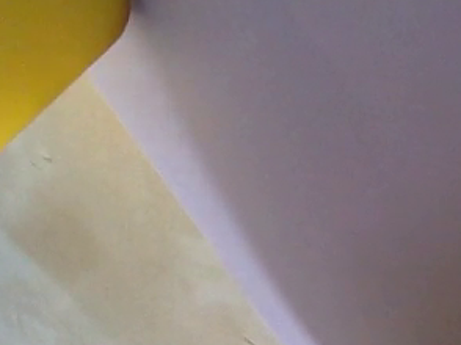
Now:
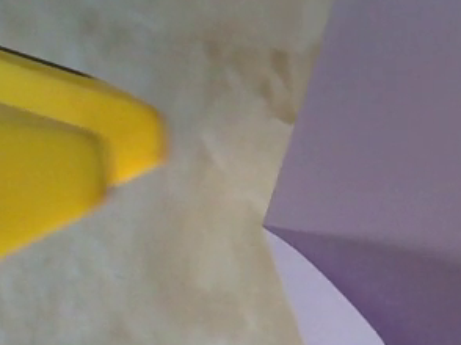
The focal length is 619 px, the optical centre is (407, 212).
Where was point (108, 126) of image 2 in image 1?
out of view
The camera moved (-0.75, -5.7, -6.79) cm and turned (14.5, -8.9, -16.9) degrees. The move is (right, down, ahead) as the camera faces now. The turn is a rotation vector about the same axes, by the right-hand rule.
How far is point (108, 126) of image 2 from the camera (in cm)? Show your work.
Same point in image 1: out of view, so can't triangulate
Estimated depth: about 16.9 cm
